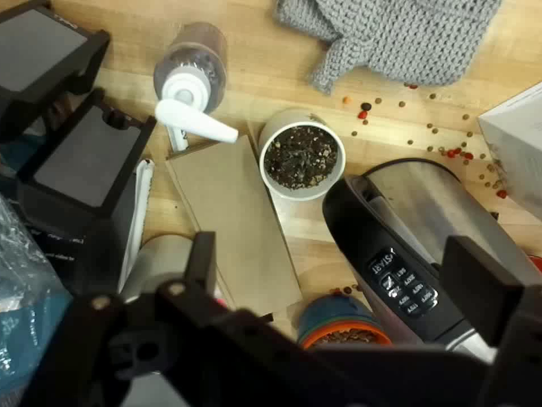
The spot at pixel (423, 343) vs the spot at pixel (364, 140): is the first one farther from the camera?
nope
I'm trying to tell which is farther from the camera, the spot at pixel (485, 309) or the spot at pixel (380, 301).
the spot at pixel (380, 301)
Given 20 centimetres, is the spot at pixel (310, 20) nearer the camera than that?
nope
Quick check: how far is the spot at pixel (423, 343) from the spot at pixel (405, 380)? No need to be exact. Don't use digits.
twenty-three centimetres
